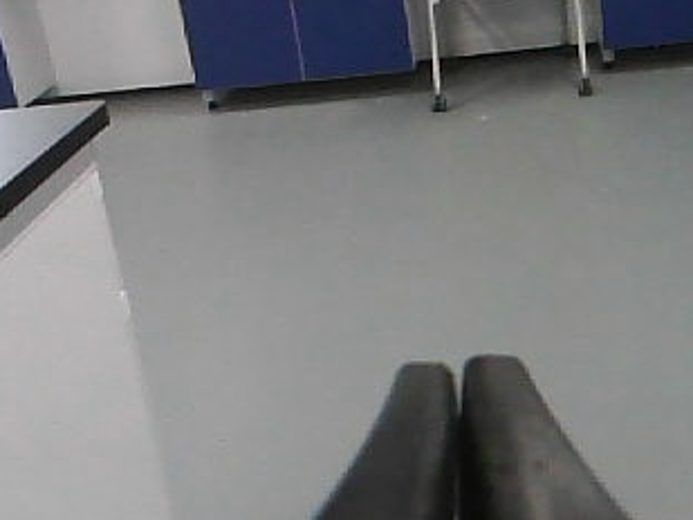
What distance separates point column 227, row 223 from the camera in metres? 2.98
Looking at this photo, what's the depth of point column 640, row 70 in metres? 3.71
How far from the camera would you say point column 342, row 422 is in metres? 2.00
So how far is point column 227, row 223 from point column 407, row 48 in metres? 1.16
